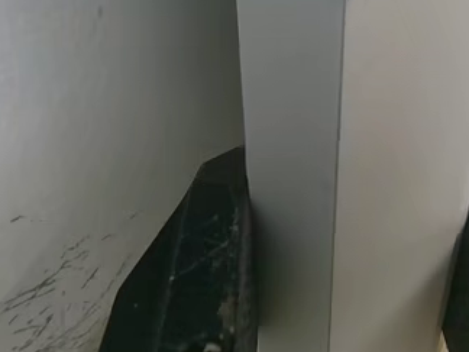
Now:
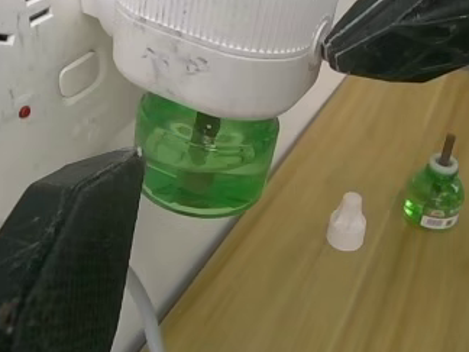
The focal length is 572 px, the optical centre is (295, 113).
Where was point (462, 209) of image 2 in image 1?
out of view
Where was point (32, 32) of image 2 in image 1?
hidden
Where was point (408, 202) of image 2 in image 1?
out of view
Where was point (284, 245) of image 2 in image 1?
out of view
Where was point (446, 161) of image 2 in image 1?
out of view
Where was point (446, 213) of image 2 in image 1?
out of view
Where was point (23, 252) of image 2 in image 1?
on the gripper
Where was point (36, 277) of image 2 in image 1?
on the gripper
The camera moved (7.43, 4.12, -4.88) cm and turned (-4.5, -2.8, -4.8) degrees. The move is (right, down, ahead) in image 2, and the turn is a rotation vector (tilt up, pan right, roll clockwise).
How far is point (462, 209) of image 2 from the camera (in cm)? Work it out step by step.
Match in image 1: out of view, so can't triangulate
Depth by eye ≈ 45.0 cm
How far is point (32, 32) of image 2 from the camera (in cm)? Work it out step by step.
Match in image 1: hidden, so can't triangulate
Depth by eye ≈ 15.5 cm
